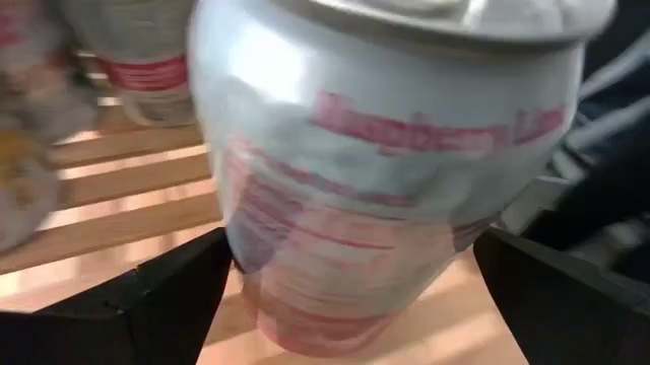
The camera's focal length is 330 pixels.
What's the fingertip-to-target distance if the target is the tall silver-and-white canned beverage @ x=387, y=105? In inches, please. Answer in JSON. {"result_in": 2.8}
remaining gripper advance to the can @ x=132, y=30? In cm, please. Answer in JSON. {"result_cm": 5.2}
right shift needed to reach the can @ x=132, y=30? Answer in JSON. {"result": false}
